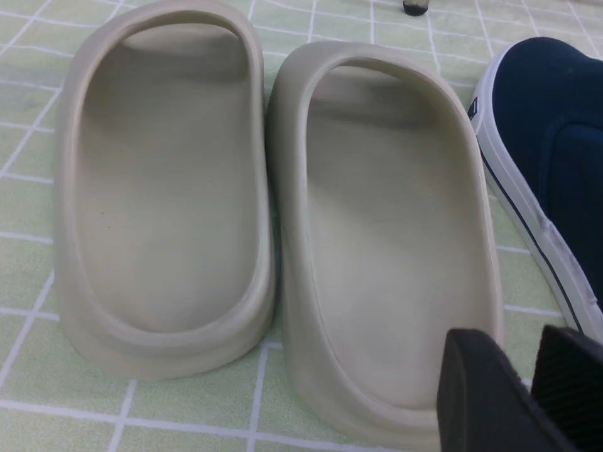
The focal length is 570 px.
Operator: Can you tell how far the surface at <226, 385> is from the camera? Roughly is fine.
Robot: It's 10 in away.
Operator: Depth reading at the surface at <254, 407>? Roughly is fine.
Robot: The surface at <254, 407> sits about 10 in away.
Operator: Of the two, the surface at <40, 238> and the surface at <9, 405>, which is closest to the camera?
Robot: The nearer one is the surface at <9, 405>.
Operator: Depth reading at the surface at <190, 389>? Roughly is fine.
Robot: Depth: 10 in.
Operator: I'd like the distance from the camera to the surface at <286, 429>. Roughly is fine.
Robot: Roughly 10 in.
